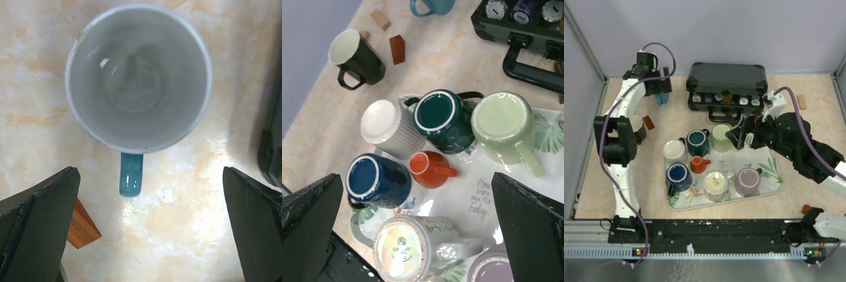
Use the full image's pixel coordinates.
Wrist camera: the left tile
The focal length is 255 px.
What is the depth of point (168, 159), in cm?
25.8
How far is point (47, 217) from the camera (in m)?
0.10
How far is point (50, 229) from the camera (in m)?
0.11
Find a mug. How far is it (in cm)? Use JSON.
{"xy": [137, 76], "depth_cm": 23.5}
